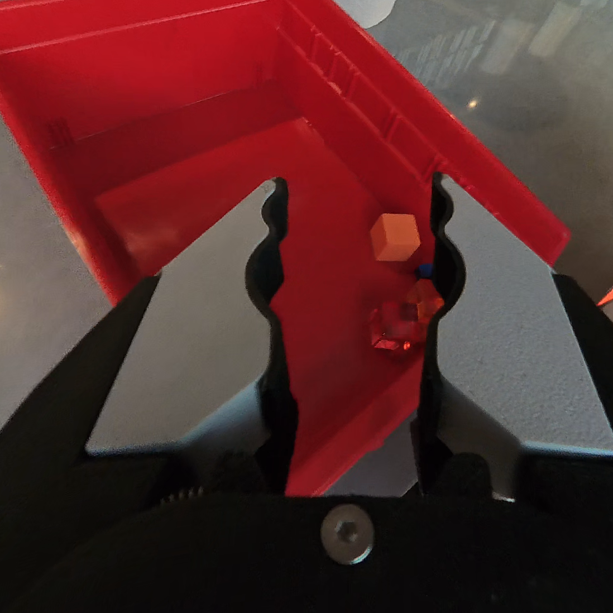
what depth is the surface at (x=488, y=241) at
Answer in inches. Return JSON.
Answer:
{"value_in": 3.8}
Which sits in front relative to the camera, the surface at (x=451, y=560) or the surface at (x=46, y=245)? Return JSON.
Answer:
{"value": "surface at (x=451, y=560)"}
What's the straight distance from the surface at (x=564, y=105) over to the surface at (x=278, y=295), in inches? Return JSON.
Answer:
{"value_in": 15.7}
